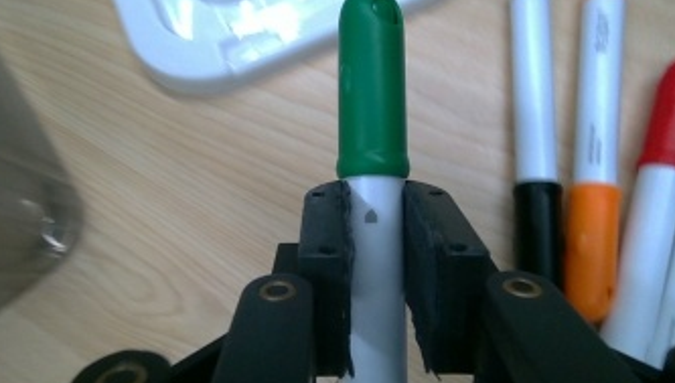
### I need to know: is the green cap at x=373, y=96 nearer the camera than the surface at x=566, y=43 is? Reply YES or NO.
YES.

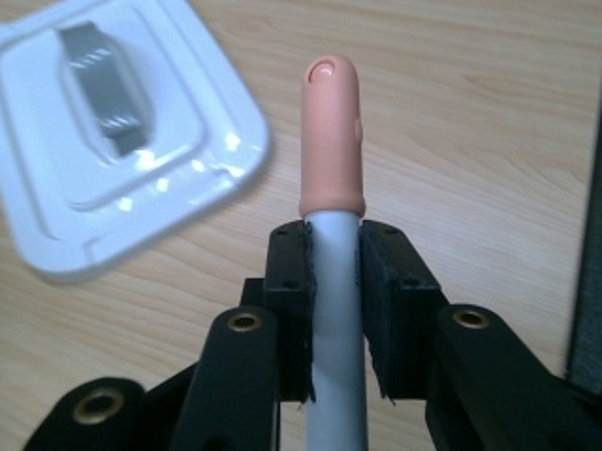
### I need to know: is the peach-capped marker at x=332, y=141 nearer the camera than the surface at x=81, y=96 is? Reply YES or NO.
YES.

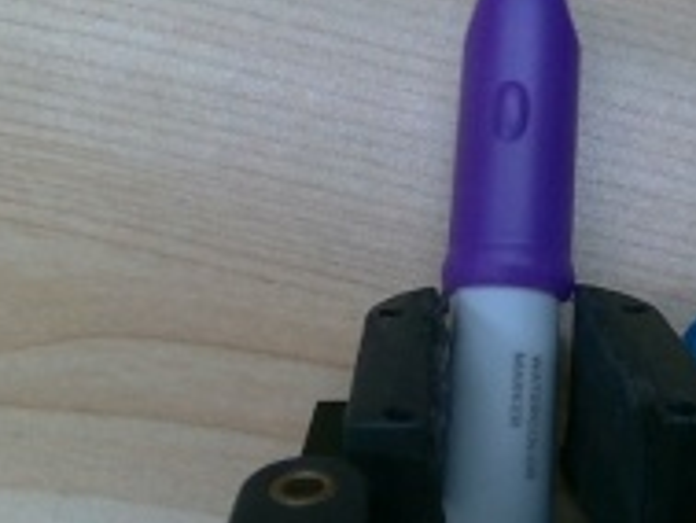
### I need to know: is the surface at x=152, y=447 nearer the camera than the purple-capped marker at x=510, y=226 is? Reply YES or NO.
NO.

